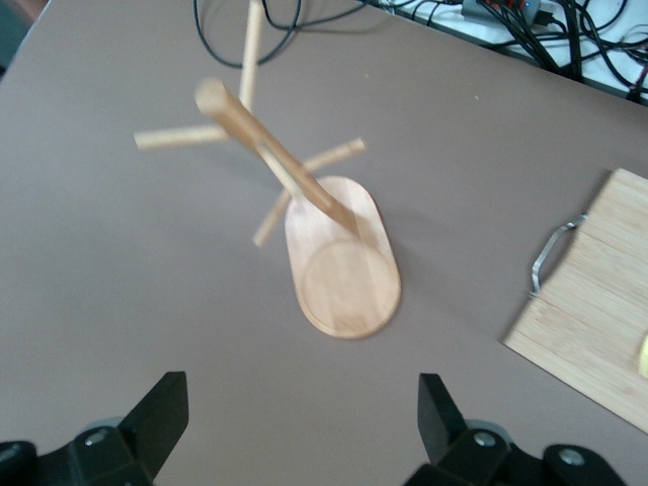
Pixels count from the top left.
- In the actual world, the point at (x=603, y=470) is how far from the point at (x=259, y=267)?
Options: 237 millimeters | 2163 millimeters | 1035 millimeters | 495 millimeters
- 495 millimeters
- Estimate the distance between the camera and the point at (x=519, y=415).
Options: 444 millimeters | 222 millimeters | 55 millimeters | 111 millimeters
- 444 millimeters
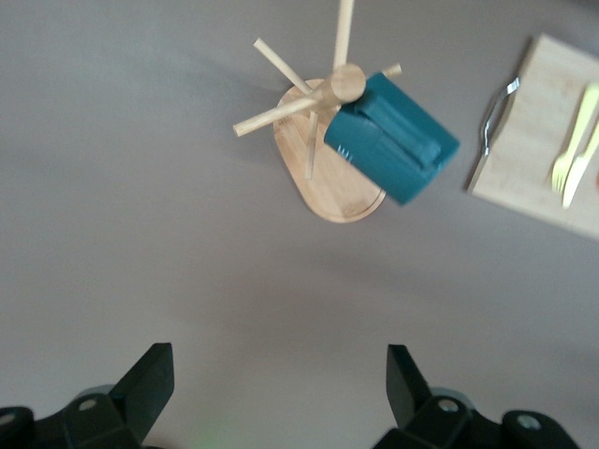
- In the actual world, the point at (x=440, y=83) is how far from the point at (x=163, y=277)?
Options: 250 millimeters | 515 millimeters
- 515 millimeters
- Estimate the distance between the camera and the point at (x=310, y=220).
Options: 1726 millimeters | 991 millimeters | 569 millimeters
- 569 millimeters
